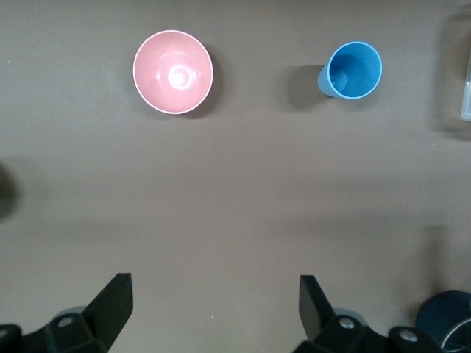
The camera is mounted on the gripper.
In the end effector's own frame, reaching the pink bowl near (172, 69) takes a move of 4.1 in left, 8.4 in up and 15.0 in forward.
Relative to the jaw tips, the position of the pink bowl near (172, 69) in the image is higher.
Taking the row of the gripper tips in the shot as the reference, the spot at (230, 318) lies below it.
